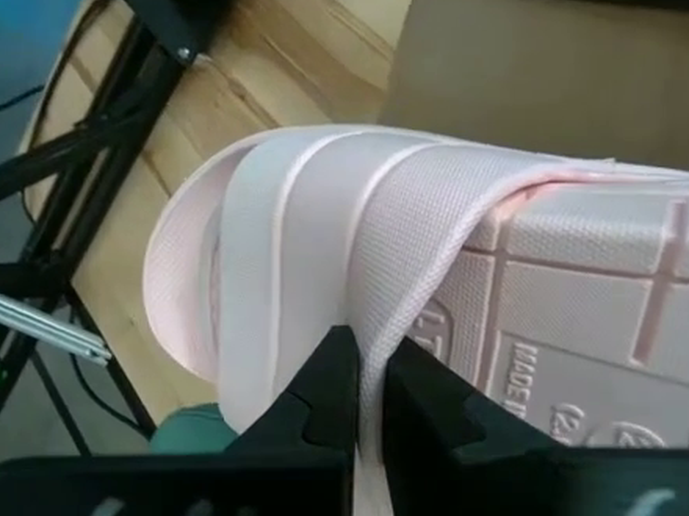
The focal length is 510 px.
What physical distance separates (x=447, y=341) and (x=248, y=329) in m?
0.05

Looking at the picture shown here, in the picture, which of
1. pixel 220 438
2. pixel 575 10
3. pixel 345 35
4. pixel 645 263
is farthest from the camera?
pixel 345 35

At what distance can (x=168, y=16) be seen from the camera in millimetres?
435

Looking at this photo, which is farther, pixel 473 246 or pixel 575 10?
pixel 575 10

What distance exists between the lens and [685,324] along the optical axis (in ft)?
0.29

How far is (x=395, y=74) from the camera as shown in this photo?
19.6 cm

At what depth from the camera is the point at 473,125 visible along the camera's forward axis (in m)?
0.18

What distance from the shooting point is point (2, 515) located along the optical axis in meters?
0.04

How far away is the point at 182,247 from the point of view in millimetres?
155

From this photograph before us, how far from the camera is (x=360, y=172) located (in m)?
0.11

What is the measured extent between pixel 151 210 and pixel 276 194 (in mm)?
410

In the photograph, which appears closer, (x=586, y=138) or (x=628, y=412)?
(x=628, y=412)

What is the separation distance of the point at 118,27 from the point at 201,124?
0.535 feet

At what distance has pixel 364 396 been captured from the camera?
0.09 m

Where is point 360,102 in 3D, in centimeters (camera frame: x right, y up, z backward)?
(1.2, 11.4, -37.5)

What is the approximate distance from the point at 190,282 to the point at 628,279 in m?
0.12

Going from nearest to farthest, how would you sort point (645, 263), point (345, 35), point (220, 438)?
1. point (645, 263)
2. point (220, 438)
3. point (345, 35)

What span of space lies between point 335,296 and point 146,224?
0.44 meters

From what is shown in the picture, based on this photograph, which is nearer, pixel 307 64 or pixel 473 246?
pixel 473 246

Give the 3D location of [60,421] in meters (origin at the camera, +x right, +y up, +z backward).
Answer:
(-1.222, -0.703, -2.112)

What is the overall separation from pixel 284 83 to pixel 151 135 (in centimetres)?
16.4

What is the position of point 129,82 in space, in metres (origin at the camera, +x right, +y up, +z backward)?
(-0.210, 0.172, -0.486)

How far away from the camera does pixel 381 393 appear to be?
0.09m
